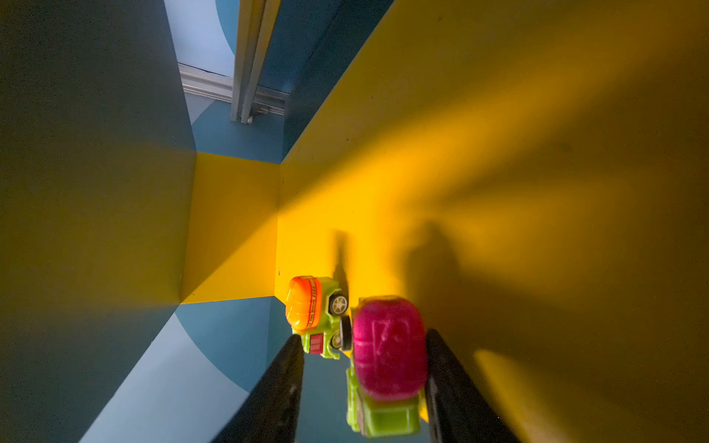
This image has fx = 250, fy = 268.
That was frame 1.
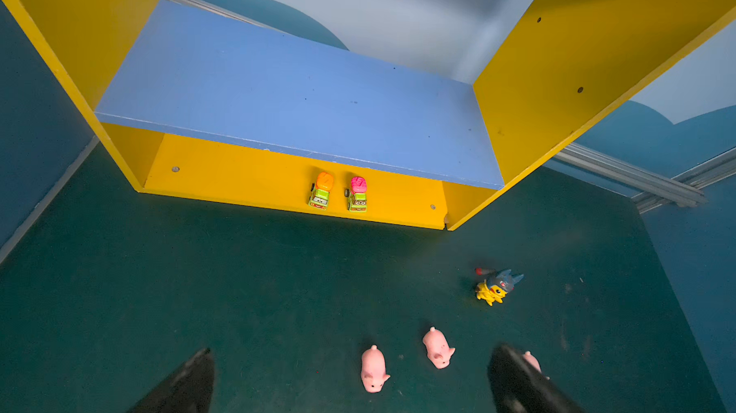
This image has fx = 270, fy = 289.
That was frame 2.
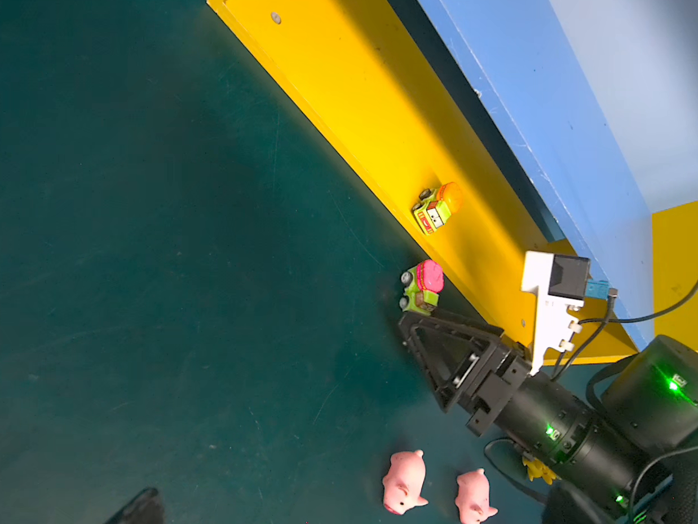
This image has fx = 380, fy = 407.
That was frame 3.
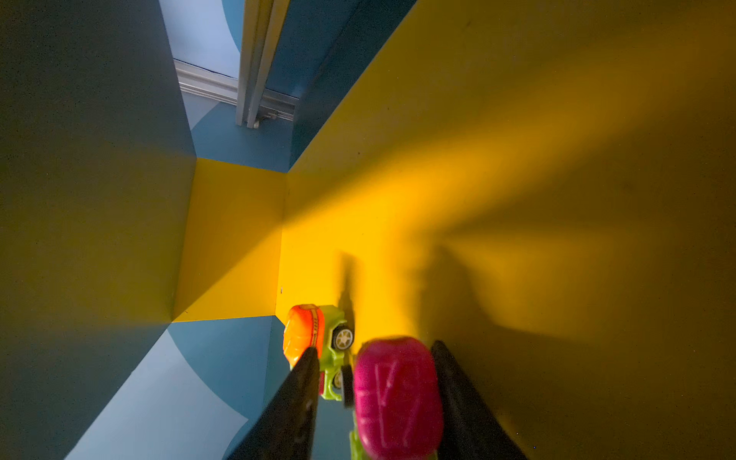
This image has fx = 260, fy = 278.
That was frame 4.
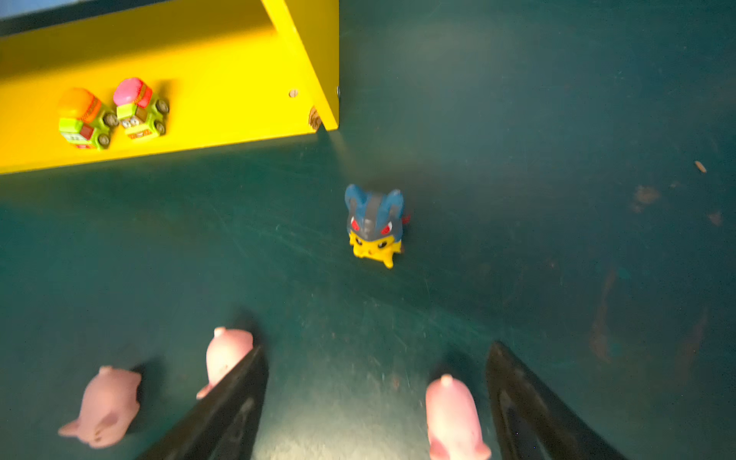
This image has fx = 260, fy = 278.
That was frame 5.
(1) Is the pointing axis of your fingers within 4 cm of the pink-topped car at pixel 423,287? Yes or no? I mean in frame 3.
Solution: no
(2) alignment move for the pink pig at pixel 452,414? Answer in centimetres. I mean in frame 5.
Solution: right by 4.7 cm / down by 7.4 cm
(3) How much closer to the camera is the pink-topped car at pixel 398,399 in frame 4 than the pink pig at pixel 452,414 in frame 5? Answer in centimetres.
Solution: 7.4 cm
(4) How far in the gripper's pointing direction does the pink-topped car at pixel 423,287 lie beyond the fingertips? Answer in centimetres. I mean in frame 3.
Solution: approx. 24.2 cm
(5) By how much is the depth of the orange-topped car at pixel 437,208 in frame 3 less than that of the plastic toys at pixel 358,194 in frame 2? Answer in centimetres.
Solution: 6.3 cm
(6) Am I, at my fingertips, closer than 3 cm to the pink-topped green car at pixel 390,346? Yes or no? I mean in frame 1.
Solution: yes
